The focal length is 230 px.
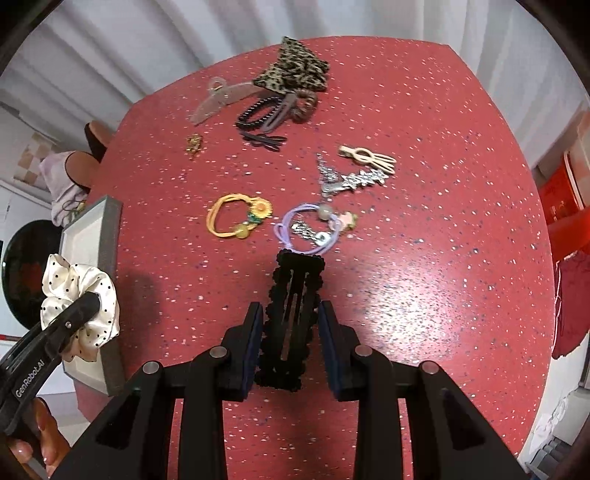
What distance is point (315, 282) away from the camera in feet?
0.410

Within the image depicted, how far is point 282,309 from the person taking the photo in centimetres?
12.0

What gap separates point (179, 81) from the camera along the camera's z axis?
1.185ft

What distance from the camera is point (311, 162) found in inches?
8.51

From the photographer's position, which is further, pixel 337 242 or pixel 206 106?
pixel 206 106

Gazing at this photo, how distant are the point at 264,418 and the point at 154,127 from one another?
1.547ft

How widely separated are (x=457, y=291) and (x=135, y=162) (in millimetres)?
481

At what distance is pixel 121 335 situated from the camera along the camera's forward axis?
0.765 feet

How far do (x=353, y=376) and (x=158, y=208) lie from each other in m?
0.288

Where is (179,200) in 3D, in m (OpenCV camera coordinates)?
(-0.133, -0.063, 0.251)

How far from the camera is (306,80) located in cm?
22.7

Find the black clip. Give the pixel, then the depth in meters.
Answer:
(291, 306), 0.123 meters

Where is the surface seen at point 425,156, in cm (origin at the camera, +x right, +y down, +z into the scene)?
(13.9, -9.7, 18.8)

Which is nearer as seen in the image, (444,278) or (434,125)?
(444,278)

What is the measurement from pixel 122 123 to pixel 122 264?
0.404m

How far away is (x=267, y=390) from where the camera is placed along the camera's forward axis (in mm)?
175

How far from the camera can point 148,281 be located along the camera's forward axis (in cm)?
23.6

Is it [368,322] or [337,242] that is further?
[337,242]
